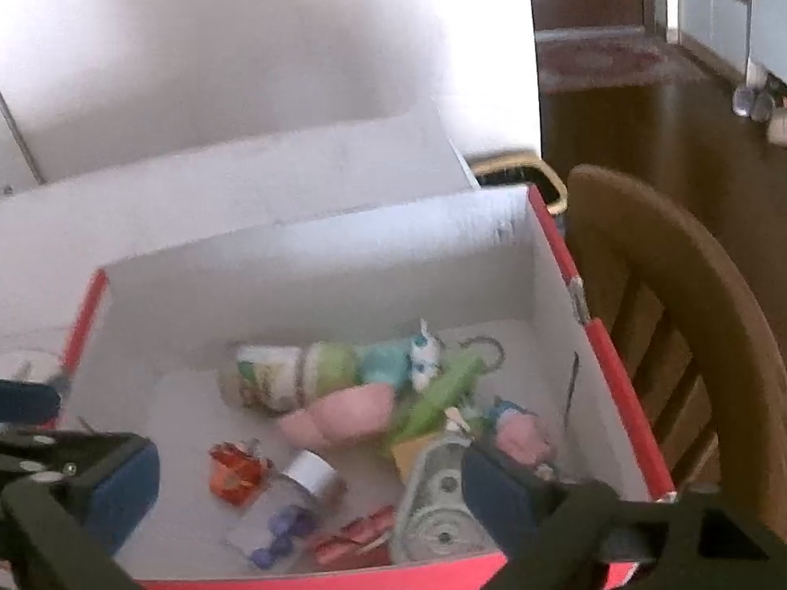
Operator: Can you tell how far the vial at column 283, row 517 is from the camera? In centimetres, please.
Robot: 29.9 centimetres
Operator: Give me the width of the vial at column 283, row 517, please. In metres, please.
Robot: 0.034 metres
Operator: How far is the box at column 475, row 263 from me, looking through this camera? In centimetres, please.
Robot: 34.9 centimetres
